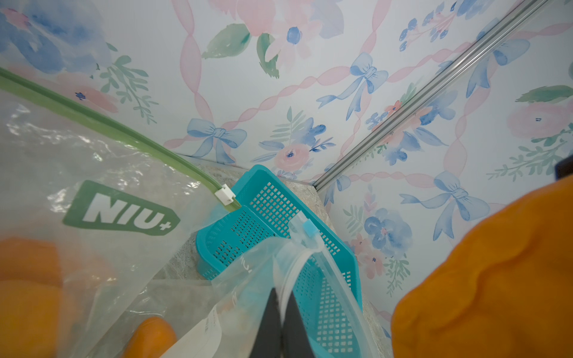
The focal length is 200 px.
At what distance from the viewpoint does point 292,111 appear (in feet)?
1.707

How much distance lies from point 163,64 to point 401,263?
780 millimetres

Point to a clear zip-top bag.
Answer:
(309,263)

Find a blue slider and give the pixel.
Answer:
(309,229)

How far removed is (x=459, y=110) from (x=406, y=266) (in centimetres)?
46.4

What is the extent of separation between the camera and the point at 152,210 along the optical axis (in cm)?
14.4

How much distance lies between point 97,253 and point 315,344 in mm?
329

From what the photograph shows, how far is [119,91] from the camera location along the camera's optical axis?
340 mm

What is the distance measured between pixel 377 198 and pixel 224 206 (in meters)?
0.666

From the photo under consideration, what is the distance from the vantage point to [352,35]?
1.381 feet

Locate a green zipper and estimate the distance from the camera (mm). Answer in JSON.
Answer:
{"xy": [142, 143], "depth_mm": 129}

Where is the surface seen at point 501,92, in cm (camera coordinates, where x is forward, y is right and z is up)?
(52.9, 58.0, 22.5)

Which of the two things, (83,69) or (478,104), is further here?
(478,104)

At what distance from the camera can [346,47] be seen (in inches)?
17.19

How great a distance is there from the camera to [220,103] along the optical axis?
429 millimetres

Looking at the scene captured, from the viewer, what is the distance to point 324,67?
0.455 m

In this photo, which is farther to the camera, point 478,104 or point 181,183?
point 478,104

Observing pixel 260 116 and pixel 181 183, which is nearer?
pixel 181 183

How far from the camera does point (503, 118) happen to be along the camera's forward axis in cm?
52.2

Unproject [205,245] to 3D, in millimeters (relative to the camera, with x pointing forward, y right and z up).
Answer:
(276, -106, -82)
